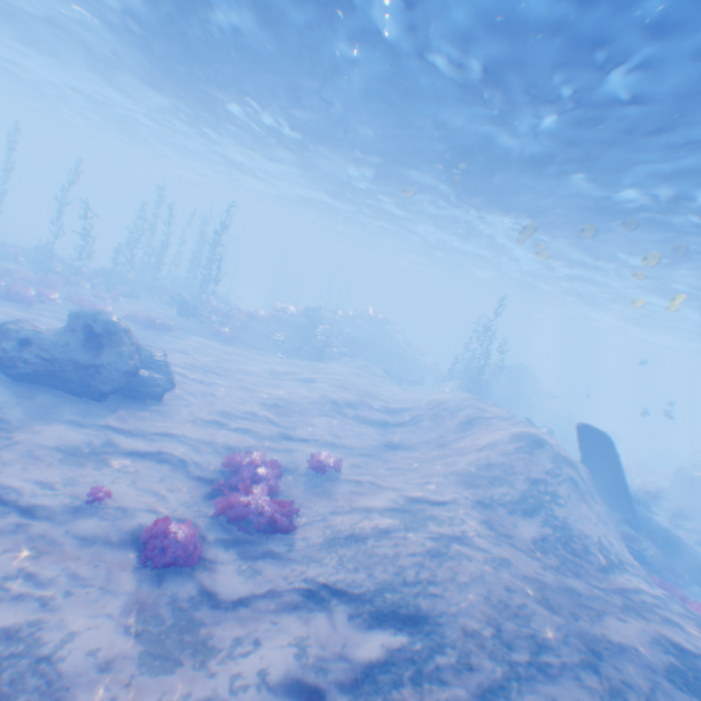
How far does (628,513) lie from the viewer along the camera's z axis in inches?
678

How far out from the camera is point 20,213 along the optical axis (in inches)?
2325

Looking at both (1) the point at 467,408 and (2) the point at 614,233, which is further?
(2) the point at 614,233

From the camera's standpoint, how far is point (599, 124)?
13035 mm

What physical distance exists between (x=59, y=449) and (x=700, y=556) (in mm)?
21310

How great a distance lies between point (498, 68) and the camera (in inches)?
478

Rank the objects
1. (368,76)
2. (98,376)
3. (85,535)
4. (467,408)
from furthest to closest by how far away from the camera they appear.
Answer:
1. (467,408)
2. (368,76)
3. (98,376)
4. (85,535)

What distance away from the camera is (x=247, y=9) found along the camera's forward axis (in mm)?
13671

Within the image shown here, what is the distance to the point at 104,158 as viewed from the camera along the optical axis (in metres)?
76.9

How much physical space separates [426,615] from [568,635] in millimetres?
2110

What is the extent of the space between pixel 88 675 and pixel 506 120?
17438mm

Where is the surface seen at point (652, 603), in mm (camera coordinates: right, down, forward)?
(5884, 4950, 8321)

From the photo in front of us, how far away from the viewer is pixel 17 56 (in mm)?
29043

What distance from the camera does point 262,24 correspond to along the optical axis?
1421 centimetres

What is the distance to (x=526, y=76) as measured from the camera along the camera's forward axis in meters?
12.0

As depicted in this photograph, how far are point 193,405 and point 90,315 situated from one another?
4.22 meters

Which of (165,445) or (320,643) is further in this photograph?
(165,445)

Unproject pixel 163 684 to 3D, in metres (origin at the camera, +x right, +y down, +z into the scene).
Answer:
(-2.39, 4.27, 5.30)

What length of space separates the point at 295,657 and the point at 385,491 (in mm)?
5366

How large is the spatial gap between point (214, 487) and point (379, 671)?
18.6 ft

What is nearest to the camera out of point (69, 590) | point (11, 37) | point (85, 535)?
point (69, 590)

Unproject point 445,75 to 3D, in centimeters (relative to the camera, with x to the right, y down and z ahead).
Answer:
(291, -849, 1335)

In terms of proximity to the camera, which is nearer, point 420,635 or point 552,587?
point 420,635
